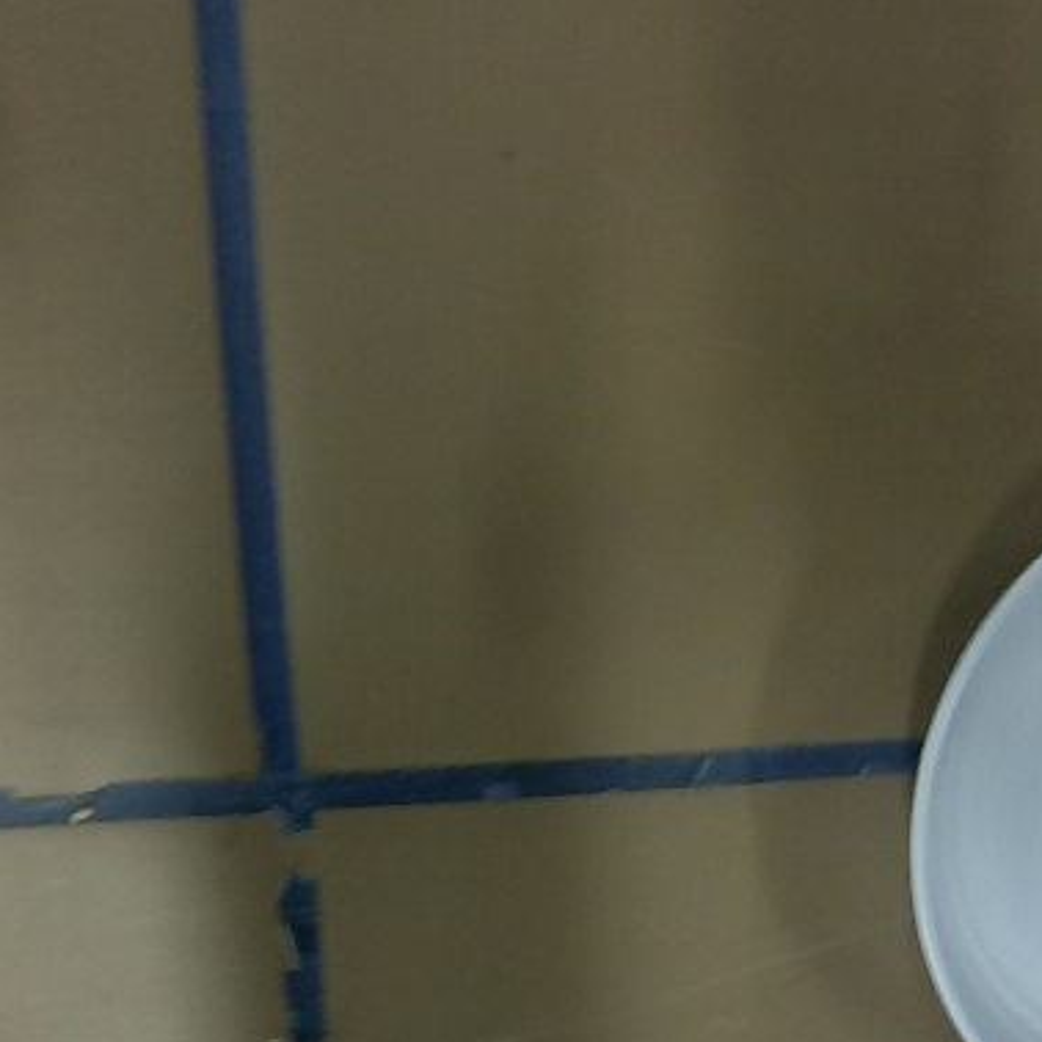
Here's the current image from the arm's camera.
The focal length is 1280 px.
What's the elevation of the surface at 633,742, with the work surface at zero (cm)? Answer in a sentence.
It's 0.0 centimeters up.

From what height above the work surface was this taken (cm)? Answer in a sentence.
The camera is at 31.3 centimeters.

